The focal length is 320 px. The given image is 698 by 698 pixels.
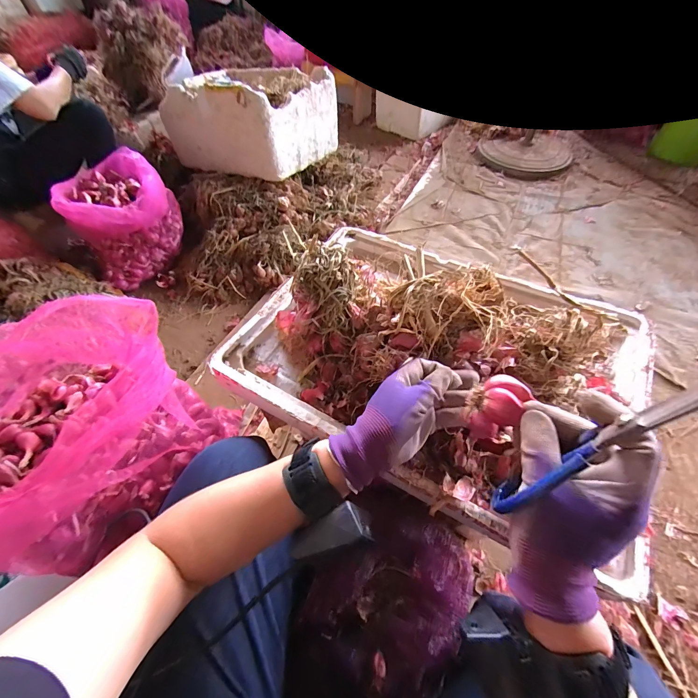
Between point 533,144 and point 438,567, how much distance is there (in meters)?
1.806

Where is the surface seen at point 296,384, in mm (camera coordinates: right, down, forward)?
(-79, 53, 485)

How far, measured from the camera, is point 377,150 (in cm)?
171.4

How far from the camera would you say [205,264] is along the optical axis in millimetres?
1137

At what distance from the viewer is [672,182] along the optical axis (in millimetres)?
1404

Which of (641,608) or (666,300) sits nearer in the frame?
(641,608)

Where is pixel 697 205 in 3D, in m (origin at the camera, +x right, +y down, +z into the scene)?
(1.422, -0.585, 1.311)

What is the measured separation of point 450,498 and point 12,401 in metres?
0.604

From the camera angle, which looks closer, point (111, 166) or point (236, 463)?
point (236, 463)

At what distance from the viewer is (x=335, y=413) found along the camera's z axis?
0.433m

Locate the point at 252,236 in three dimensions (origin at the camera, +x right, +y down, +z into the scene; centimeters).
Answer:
(-34.4, -40.3, 114.7)

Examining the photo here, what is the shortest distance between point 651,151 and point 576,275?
1094 millimetres

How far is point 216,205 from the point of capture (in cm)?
117.3

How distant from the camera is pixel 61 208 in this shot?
901mm

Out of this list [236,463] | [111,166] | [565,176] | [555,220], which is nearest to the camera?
[236,463]

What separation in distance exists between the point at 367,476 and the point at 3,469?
429 mm

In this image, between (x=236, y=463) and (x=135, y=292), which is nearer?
(x=236, y=463)

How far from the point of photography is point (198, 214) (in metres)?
1.194

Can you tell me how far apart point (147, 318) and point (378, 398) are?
286 mm

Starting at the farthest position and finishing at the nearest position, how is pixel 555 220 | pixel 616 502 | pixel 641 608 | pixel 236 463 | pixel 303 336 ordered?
pixel 555 220 > pixel 641 608 > pixel 303 336 > pixel 236 463 > pixel 616 502

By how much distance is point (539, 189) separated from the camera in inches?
54.94

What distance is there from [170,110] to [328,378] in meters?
1.381

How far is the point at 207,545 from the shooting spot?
0.280 meters
